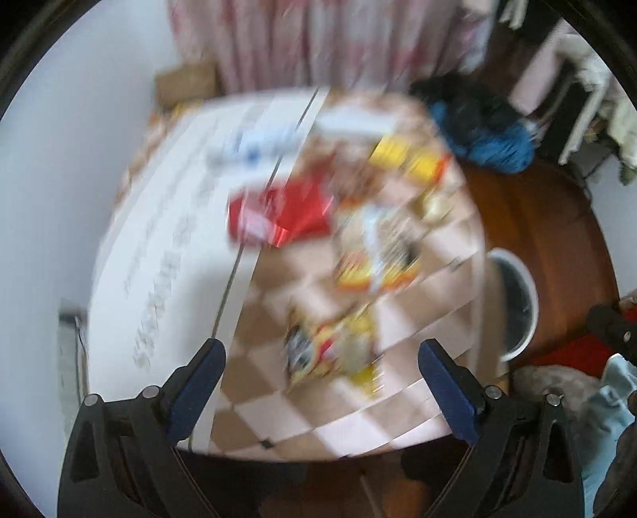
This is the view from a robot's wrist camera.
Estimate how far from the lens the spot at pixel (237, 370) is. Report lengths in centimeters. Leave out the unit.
21.9

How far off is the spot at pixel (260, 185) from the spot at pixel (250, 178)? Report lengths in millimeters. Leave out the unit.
21

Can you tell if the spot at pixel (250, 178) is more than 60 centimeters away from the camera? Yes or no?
No

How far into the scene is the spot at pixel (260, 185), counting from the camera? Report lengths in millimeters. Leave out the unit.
292

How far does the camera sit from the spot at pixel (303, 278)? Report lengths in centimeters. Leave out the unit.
25.2

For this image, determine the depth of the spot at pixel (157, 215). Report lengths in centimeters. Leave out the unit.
27.7

